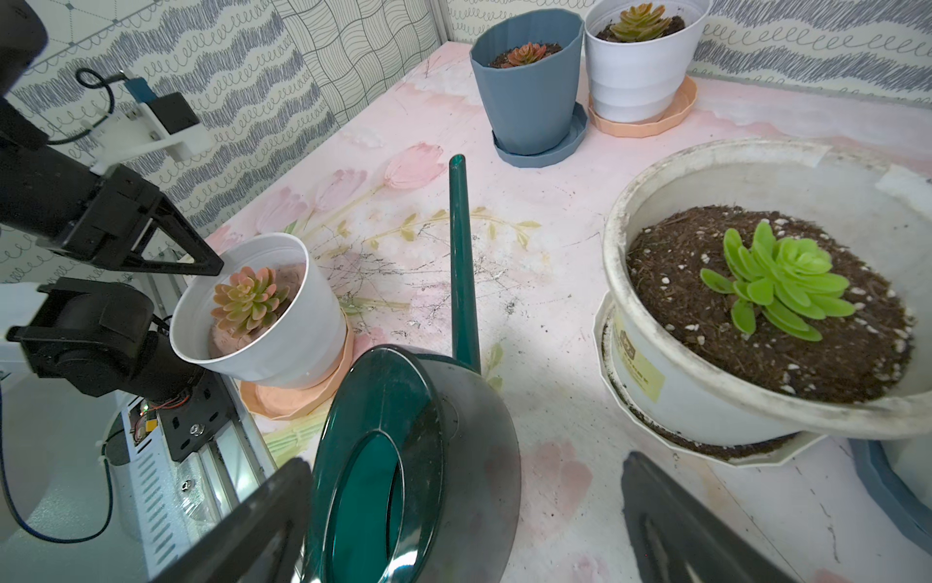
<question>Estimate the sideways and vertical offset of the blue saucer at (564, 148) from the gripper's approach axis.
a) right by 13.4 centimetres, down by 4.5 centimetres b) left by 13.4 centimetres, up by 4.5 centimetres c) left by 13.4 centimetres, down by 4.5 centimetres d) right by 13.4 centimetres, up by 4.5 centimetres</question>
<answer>d</answer>
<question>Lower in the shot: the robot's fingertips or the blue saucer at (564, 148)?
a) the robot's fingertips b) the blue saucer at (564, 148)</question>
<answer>a</answer>
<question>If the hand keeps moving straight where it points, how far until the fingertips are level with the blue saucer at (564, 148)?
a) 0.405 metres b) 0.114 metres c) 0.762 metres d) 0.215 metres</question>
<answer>a</answer>
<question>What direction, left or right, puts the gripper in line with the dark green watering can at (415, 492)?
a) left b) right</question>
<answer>a</answer>
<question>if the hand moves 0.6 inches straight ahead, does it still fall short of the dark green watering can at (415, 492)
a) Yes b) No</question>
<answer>a</answer>
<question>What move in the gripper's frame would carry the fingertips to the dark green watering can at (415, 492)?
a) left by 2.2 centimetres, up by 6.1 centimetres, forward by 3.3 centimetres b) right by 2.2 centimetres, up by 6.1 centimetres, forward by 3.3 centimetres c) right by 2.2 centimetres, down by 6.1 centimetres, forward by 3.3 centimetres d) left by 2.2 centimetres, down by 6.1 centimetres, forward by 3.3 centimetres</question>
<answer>d</answer>
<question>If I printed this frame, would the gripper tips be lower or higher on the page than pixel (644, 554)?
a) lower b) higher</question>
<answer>b</answer>
